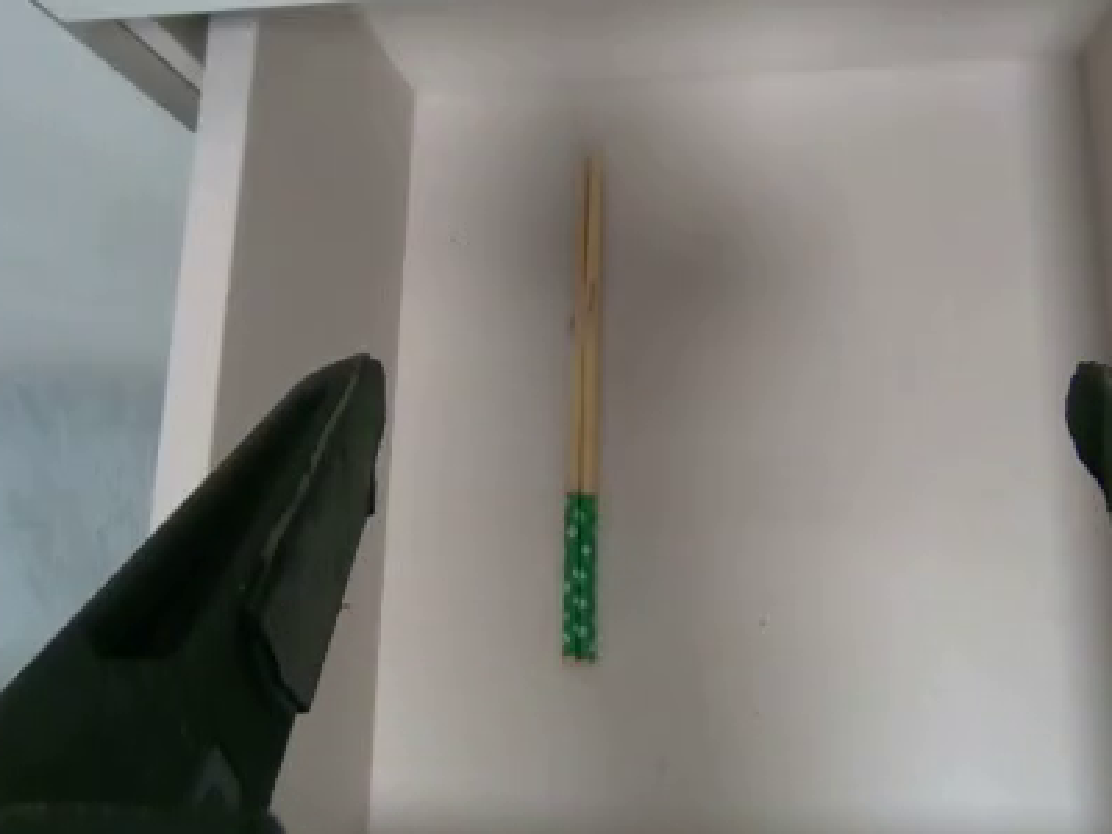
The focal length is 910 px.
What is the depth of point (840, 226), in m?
0.41
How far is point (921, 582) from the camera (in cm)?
38.3
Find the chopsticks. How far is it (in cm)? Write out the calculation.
Position in the image: (585, 412)
Endpoints: (577, 660), (589, 157)
Size in the image = √((589 − 577)² + (660 − 157)²) = 503 px
True size ≈ 22.7 cm
Distance from the camera = focal length × true size / size in the image = 910 × 22.7 / 503 = 41.1 cm
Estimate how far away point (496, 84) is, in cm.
42.0
